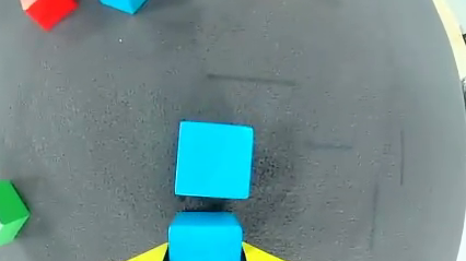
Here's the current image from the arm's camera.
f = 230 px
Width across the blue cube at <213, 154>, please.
29mm
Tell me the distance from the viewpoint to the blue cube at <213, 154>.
92mm
